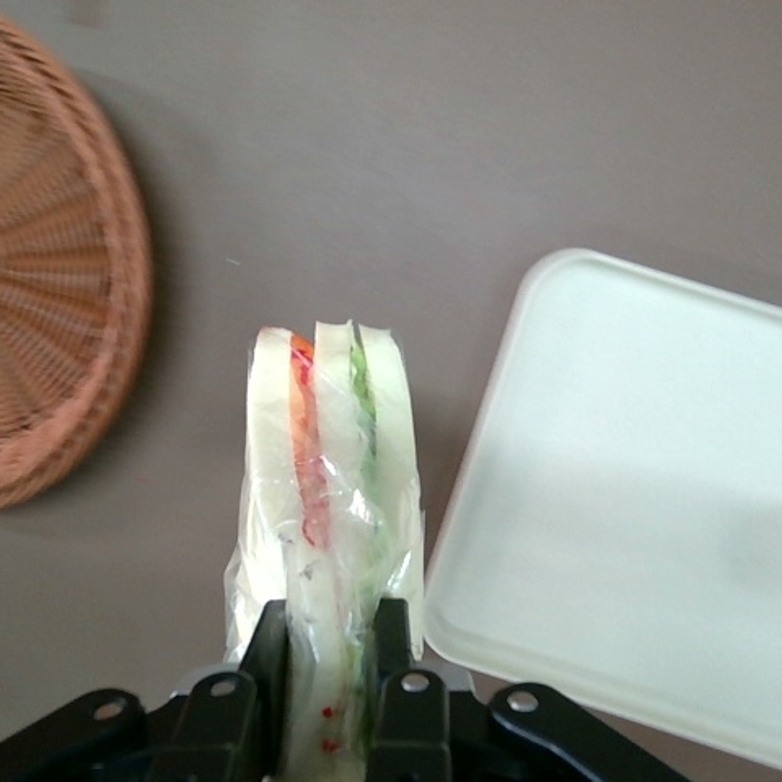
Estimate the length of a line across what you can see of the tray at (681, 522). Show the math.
Actual size ≈ 26.8 cm
Edges: (645, 723), (770, 307)
Apparent size = √((770 − 645)² + (723 − 307)²) = 434 px
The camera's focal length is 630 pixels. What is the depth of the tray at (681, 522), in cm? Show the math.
Distance from the camera = focal length × actual size / apparent size = 630 × 26.8 / 434 = 38.9 cm
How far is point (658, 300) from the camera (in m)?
0.36
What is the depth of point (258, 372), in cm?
17.1
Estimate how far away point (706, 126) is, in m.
0.35
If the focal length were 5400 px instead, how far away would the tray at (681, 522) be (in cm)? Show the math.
Distance from the camera = focal length × actual size / apparent size = 5400 × 26.8 / 434 = 333.5 cm
